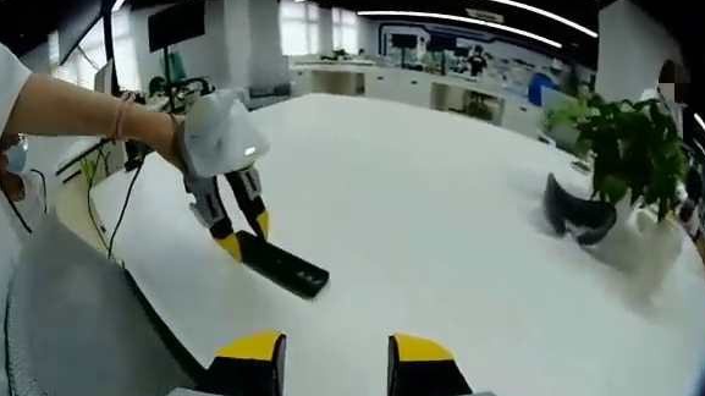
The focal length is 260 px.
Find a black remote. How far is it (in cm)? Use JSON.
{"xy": [299, 276], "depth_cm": 29.1}
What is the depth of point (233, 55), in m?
2.366
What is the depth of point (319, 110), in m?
0.917
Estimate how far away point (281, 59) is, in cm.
248.8
